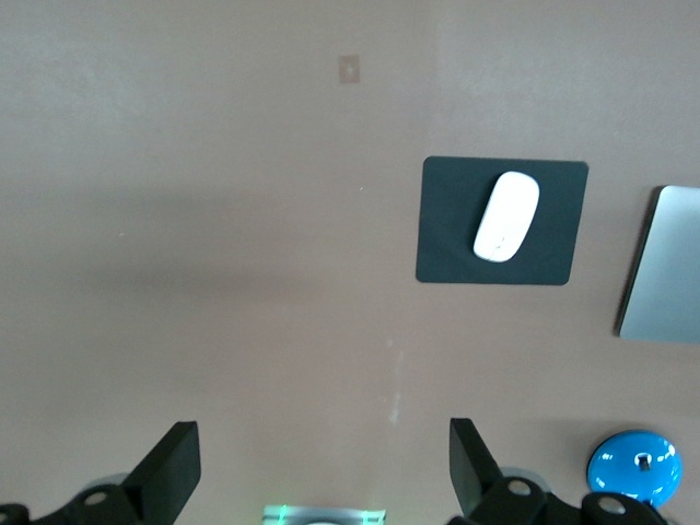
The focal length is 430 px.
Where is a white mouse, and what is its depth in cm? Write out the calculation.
Position in the image: (511, 207)
Endpoints: (492, 260), (523, 174)
Size in the image = sqrt((523 - 492)**2 + (260 - 174)**2) = 91 px
True size ~ 11.2 cm
Depth = focal length * true size / size in the image = 430 * 11.2 / 91 = 52.9 cm
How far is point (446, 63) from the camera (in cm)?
48.7
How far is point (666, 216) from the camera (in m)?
0.54
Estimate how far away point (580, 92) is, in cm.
49.9
